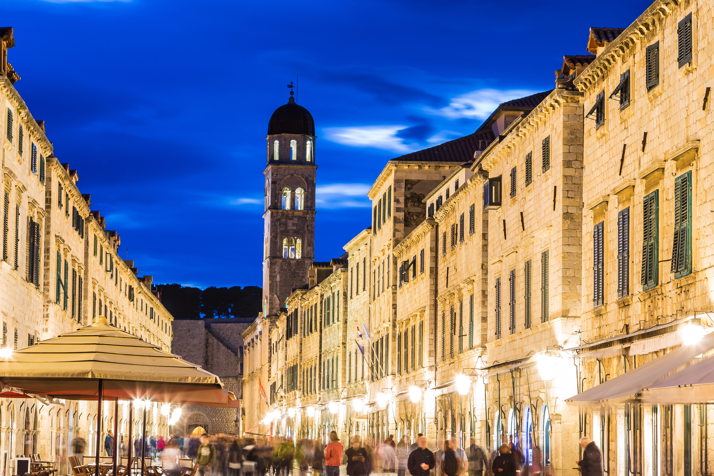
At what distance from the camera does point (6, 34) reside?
40.8m

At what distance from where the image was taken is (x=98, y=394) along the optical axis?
2087cm

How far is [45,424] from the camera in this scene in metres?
47.1

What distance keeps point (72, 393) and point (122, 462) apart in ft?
125

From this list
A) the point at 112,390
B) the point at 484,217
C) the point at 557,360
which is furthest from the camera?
the point at 484,217

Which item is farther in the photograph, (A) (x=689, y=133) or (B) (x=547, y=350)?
(B) (x=547, y=350)

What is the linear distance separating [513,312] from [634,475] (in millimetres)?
11217

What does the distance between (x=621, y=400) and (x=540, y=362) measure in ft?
43.5

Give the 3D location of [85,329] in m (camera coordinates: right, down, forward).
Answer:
(-3.76, 1.26, 18.18)

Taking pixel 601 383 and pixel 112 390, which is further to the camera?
pixel 601 383

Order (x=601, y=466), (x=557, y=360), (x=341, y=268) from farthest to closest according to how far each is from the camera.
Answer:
(x=341, y=268) > (x=557, y=360) > (x=601, y=466)

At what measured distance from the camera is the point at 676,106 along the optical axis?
2573 centimetres

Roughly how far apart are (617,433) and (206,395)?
1034 cm

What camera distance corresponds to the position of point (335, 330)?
77.3 m

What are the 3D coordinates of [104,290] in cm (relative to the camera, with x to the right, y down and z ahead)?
(-1345, 279, 7007)

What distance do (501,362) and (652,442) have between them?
43.0ft

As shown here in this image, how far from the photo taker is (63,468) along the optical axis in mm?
51057

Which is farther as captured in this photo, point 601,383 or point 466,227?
point 466,227

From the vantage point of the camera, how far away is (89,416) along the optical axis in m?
60.8

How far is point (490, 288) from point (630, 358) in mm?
14169

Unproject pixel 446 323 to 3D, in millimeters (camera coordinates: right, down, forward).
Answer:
(3332, 3182, 48843)

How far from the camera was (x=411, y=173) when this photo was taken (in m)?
61.6

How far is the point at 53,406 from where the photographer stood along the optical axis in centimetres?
4920
